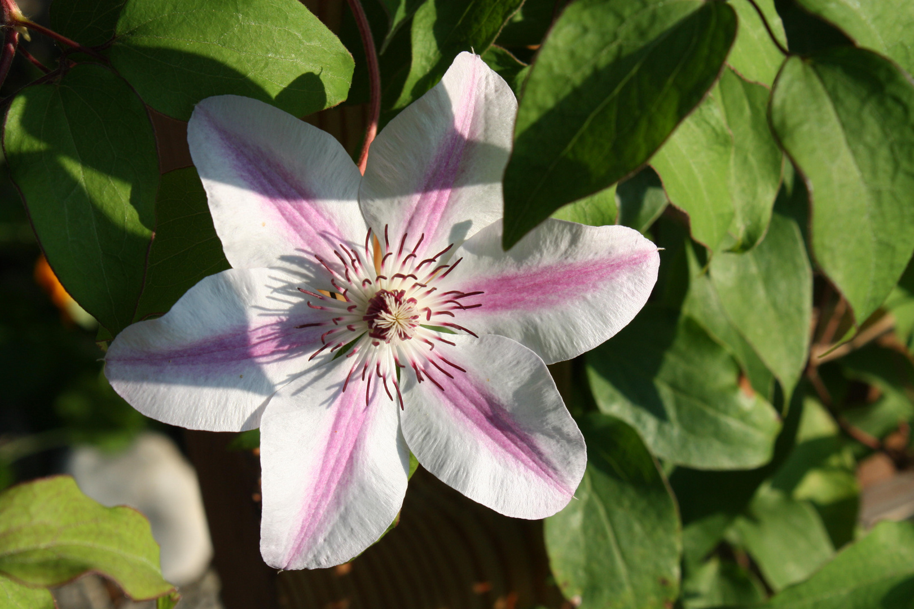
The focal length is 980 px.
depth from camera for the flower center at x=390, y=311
About 23.8 cm.
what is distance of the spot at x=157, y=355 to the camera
About 21.2 cm.
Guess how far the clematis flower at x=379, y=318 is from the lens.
About 23.7 cm.
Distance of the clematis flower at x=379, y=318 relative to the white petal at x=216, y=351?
About 4.0 cm.
